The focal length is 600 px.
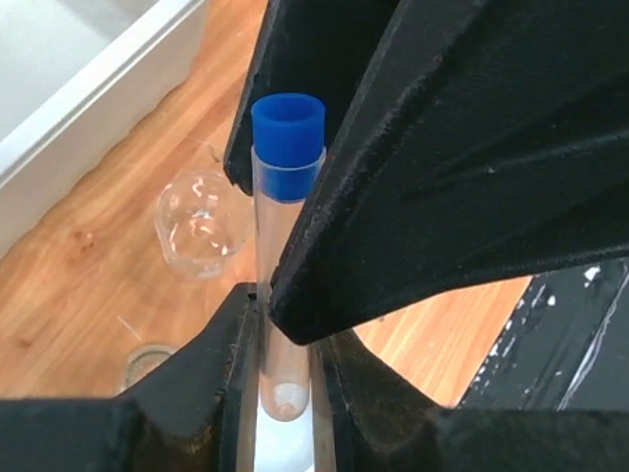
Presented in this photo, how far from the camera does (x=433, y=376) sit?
1.399 feet

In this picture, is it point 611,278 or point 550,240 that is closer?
point 550,240

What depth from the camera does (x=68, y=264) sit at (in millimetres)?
393

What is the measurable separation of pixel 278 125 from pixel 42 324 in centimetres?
33.5

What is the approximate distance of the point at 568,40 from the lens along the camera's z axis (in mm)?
73

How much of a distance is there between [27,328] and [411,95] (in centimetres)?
37.1

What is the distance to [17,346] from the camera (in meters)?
0.372

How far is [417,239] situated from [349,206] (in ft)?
0.047

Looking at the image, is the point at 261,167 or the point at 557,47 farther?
the point at 261,167

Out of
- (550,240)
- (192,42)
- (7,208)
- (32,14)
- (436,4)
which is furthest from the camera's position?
(32,14)

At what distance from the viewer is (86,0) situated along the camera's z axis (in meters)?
0.446

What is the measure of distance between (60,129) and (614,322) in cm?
41.5

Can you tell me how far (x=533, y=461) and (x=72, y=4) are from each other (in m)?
0.493

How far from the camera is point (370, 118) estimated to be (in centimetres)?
7.7

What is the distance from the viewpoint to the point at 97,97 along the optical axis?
11.38 inches

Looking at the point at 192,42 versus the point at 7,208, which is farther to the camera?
the point at 192,42

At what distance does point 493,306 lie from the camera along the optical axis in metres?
0.452

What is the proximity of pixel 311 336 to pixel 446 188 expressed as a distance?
3.5cm

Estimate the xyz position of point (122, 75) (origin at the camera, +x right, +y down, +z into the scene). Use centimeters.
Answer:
(-9.6, -8.0, 29.4)

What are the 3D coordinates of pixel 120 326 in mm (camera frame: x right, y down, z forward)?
(-128, 60, 389)

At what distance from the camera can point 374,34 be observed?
117 millimetres

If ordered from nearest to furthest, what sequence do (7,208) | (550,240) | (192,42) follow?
(550,240) < (7,208) < (192,42)

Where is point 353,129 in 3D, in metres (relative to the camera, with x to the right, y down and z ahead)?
(0.005, -0.014, 0.080)
